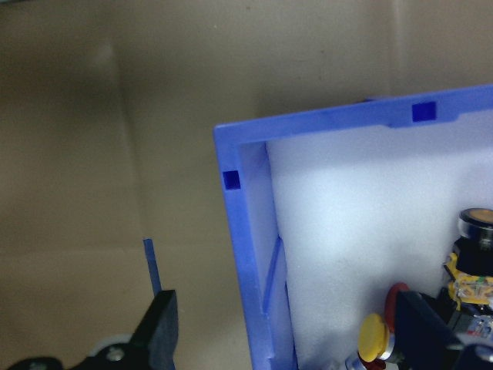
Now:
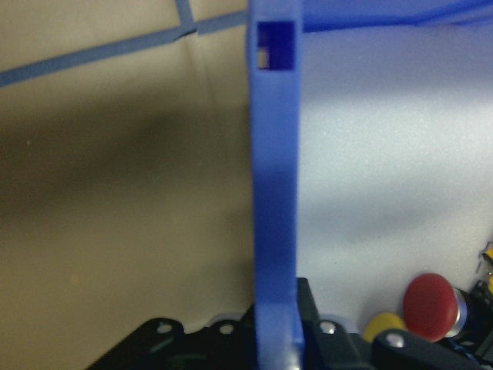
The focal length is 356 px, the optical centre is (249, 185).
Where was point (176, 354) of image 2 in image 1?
on the gripper
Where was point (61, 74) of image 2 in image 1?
out of view
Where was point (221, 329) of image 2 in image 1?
on the gripper
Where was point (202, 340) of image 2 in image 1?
on the gripper
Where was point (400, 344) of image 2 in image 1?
on the gripper
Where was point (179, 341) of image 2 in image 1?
on the gripper
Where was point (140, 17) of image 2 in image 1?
out of view
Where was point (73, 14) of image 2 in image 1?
out of view
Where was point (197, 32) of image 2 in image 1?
out of view
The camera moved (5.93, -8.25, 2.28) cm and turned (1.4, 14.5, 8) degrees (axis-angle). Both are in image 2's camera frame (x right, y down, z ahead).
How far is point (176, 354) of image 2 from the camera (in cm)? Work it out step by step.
Same point in image 1: it moves with the camera, so can't triangulate
Depth by eye ≈ 10.1 cm
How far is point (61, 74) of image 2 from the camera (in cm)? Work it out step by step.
Same point in image 1: out of view, so can't triangulate
Depth by eye ≈ 26.6 cm
